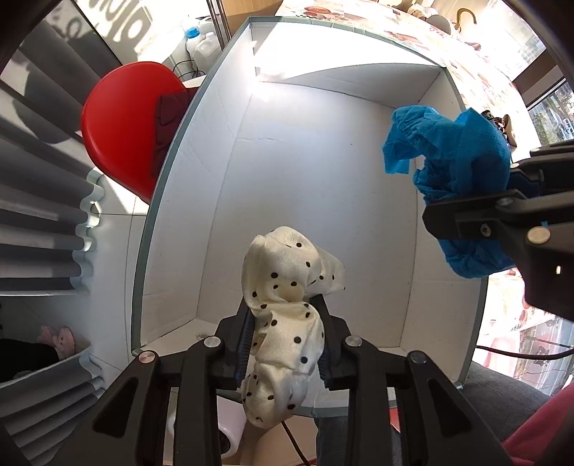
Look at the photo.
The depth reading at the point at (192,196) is 0.167 m.
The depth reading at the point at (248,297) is 0.104 m.
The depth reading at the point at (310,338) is 0.084 m.
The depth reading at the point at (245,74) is 0.193 m.
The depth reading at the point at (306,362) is 0.080 m.
